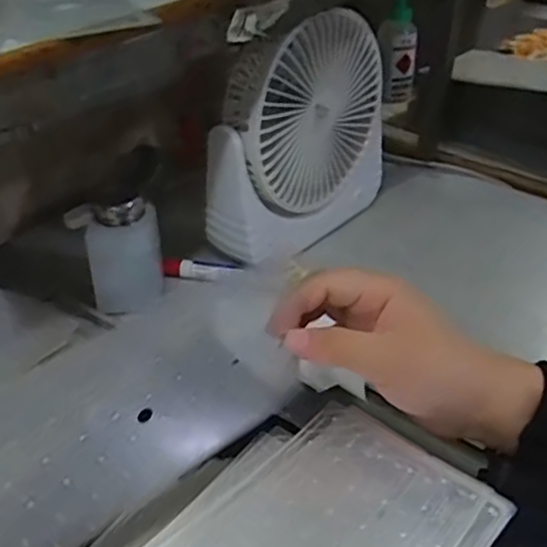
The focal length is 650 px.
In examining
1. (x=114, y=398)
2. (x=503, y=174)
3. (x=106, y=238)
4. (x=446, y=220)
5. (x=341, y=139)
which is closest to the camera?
(x=114, y=398)

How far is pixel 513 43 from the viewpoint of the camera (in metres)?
1.217

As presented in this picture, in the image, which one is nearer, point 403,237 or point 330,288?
point 330,288

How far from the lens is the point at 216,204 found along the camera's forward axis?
1.848ft

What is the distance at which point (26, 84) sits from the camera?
31.2 centimetres

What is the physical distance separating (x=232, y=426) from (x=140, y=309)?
15.2 cm

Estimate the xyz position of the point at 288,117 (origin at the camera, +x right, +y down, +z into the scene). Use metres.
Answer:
(0.012, -0.126, 0.535)

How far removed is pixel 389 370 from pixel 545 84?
0.561 meters

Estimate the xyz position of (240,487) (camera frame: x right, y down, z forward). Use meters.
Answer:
(-0.019, 0.122, 0.369)

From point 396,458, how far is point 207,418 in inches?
5.00

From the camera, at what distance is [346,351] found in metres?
0.355

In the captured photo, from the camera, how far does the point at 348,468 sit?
0.379m

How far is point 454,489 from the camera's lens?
0.351m

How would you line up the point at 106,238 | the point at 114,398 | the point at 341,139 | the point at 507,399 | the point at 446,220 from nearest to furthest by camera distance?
the point at 507,399
the point at 114,398
the point at 106,238
the point at 341,139
the point at 446,220

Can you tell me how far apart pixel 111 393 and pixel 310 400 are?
140 millimetres

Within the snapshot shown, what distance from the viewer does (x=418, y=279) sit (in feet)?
2.022

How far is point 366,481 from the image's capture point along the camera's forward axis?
37.1cm

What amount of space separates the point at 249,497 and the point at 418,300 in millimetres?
145

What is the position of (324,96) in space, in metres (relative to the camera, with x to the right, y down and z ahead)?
(0.043, -0.148, 0.558)

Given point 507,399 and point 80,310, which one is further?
point 80,310

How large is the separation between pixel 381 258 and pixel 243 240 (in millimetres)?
148

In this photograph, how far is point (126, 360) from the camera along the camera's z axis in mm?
453

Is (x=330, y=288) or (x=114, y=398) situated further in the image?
(x=114, y=398)
